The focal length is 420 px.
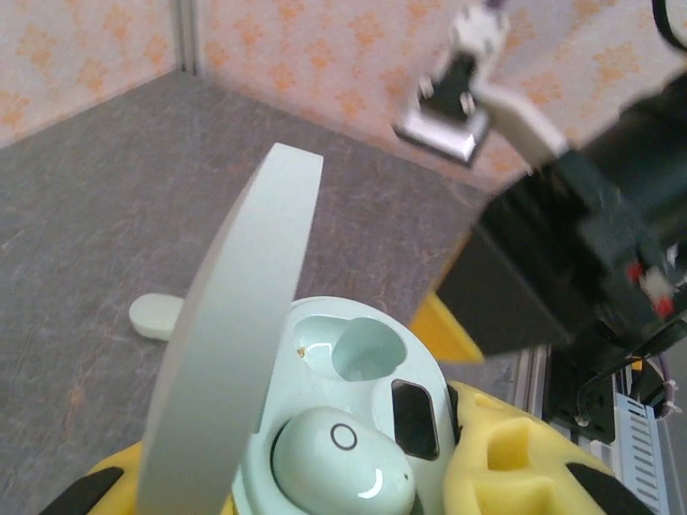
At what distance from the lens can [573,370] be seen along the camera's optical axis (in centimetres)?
45.8

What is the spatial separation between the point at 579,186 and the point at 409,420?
107mm

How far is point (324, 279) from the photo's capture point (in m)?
0.50

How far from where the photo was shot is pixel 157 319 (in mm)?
397

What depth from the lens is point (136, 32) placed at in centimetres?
70.5

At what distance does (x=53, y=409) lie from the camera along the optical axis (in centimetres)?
34.9

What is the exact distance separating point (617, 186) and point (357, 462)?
0.495 feet

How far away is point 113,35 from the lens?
0.66 metres

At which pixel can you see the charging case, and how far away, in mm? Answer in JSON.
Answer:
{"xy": [413, 387], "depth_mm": 83}

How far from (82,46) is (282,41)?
0.31 m

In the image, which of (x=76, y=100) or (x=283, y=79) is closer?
(x=76, y=100)

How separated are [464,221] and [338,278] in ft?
0.78

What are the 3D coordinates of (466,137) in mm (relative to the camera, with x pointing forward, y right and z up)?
(184, 56, 53)

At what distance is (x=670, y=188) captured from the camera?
15.1cm

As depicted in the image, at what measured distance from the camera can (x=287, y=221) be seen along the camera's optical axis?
56 mm

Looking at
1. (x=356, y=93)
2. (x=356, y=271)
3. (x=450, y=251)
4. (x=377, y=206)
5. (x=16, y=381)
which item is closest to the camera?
(x=16, y=381)

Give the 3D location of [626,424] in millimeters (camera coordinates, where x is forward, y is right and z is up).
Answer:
(440, 303, -174)

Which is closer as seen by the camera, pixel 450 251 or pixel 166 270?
pixel 166 270
